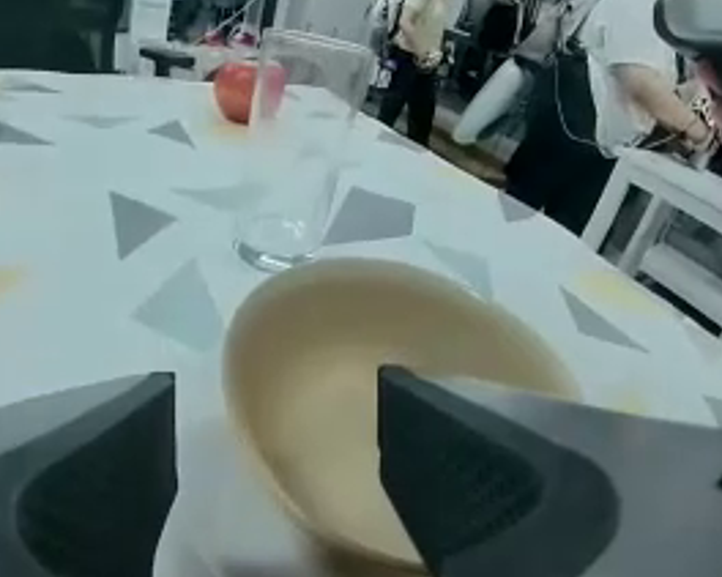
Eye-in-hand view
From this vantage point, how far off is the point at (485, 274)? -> The depth is 0.308 metres.
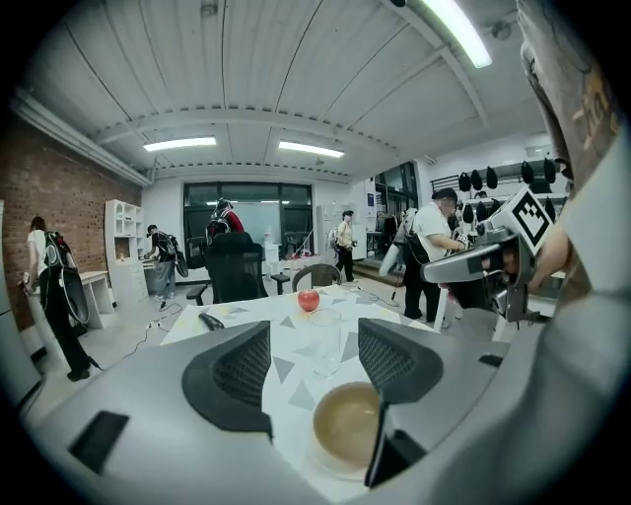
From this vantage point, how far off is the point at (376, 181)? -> The depth is 5.385 metres.
